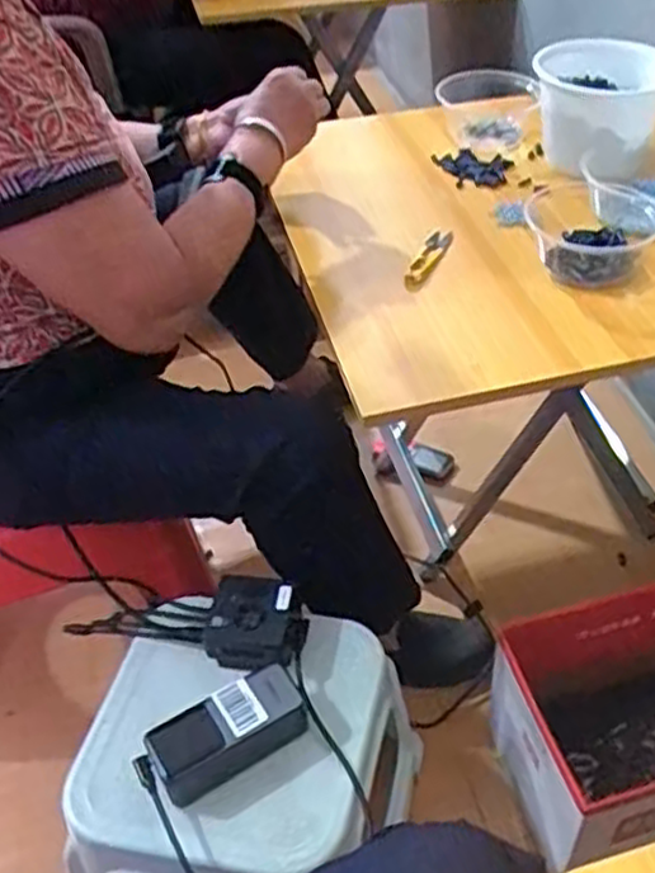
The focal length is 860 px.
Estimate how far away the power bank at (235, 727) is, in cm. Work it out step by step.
Edge pixels: (157, 776), (300, 692)
Physical size ≈ 14.6 cm
Size in pixels = √((300 − 157)² + (776 − 692)²) = 166 px
Distance from the camera = focal length × physical size / size in pixels = 860 × 14.6 / 166 = 75.6 cm
